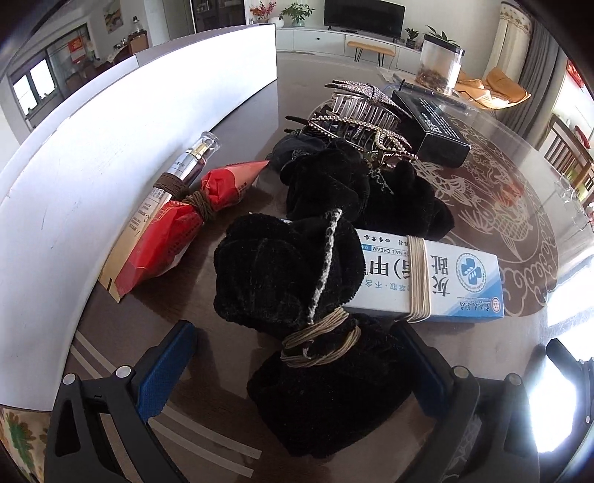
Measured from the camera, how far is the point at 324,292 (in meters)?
0.067

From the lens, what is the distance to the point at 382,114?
168 mm

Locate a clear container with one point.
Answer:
(440,63)

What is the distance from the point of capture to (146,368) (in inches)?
2.61

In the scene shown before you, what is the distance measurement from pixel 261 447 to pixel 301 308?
86 millimetres

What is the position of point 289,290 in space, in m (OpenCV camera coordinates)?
(0.000, 0.009, 0.065)

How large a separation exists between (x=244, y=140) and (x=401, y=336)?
0.201m

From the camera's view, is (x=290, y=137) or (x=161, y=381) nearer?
(x=161, y=381)

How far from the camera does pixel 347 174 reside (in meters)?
0.115

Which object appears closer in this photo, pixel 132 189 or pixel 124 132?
pixel 124 132

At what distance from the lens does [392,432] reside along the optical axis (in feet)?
0.284

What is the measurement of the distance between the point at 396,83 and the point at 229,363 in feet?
1.591

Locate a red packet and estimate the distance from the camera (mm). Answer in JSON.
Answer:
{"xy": [178, 230], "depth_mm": 119}

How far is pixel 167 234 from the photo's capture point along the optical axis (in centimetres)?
11.3

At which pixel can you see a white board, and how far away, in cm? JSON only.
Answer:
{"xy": [111, 149], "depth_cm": 10.5}

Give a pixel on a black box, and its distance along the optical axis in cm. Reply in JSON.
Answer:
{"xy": [434, 126], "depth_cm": 16.0}

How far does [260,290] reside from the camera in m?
0.062

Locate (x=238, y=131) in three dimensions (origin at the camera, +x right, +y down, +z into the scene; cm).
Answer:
(-5.3, -12.8, 20.2)

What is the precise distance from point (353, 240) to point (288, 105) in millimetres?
233

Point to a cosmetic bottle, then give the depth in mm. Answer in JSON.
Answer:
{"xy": [189, 164], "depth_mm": 148}

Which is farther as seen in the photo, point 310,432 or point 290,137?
point 290,137

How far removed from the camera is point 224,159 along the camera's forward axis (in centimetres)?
18.0
